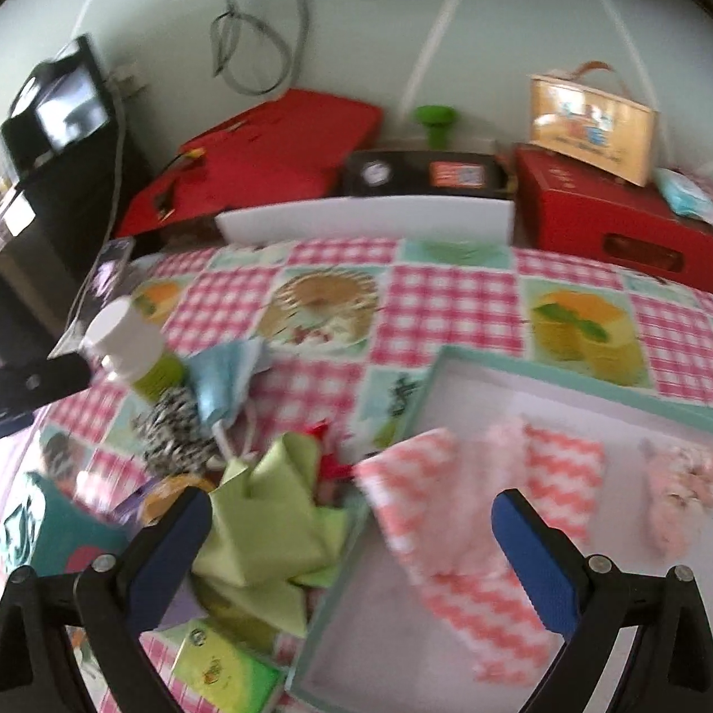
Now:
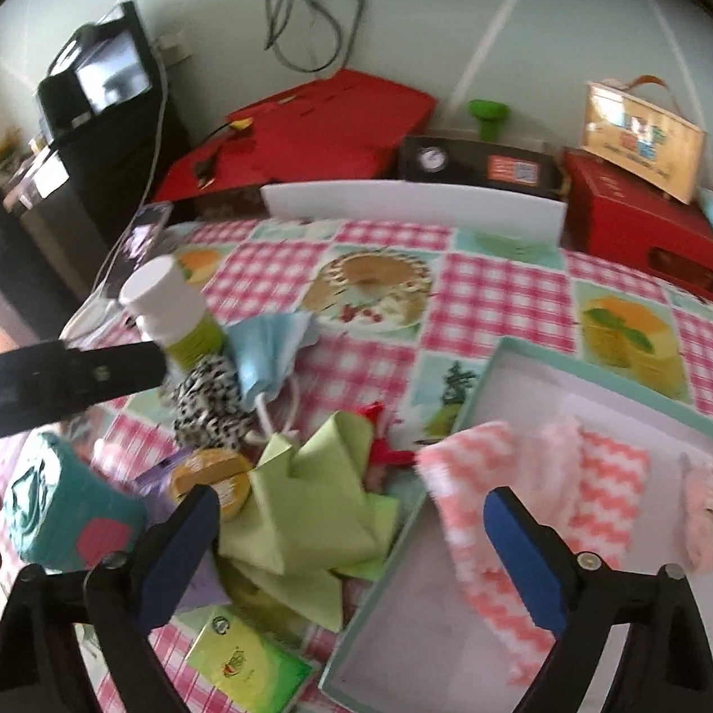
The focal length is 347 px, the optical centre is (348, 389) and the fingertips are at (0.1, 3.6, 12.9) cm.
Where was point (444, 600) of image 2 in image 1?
[400, 603]
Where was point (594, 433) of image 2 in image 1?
[543, 430]
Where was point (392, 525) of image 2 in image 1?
[341, 536]
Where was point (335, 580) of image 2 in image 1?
[294, 590]
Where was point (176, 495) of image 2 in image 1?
[149, 521]
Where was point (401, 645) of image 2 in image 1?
[363, 647]
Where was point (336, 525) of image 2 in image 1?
[289, 538]
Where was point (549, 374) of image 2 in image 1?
[493, 377]
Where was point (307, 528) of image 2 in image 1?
[263, 544]
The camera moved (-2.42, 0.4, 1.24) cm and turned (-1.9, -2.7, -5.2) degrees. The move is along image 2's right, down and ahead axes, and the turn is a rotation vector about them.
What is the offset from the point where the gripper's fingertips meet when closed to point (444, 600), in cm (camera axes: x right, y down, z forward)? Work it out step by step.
In image 1: (400, 603)
Lens distortion: too large to triangulate
Depth by eye ≈ 15.2 cm
Right of the camera ≈ 5.0 cm
Down from the camera ≈ 11.0 cm
Offset = (right, down, depth) - fingertips = (5.0, 11.0, 15.2) - (0.1, 3.6, 12.9) = (4.9, 7.4, 2.3) cm
Between the fingers? no
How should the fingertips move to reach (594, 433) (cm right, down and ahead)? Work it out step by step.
In image 1: (543, 430)
Lens distortion: too large to triangulate
Depth by eye ≈ 17.5 cm
Right of the camera ≈ 15.3 cm
Down from the camera ≈ 2.7 cm
Offset = (right, down, depth) - fingertips = (15.3, 2.7, 17.5) - (0.1, 3.6, 12.9) = (15.2, -0.9, 4.6) cm
Between the fingers? no
